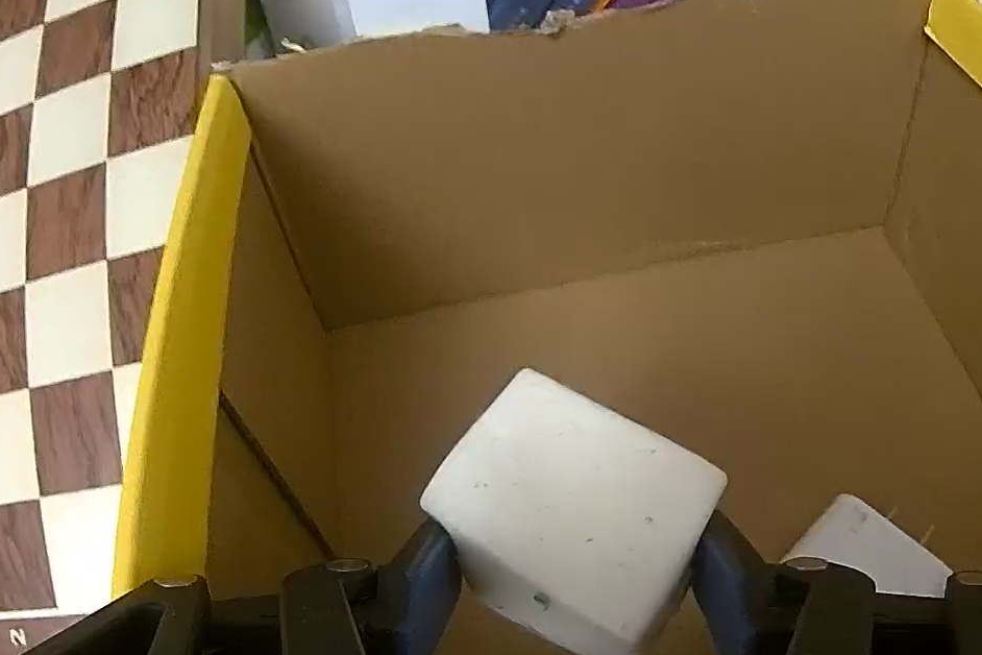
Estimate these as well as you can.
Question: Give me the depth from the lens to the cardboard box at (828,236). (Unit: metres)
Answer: Around 0.307 m.

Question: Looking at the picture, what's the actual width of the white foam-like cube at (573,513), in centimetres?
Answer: Around 4.8 cm.

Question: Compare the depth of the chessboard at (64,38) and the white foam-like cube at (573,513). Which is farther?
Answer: The chessboard.

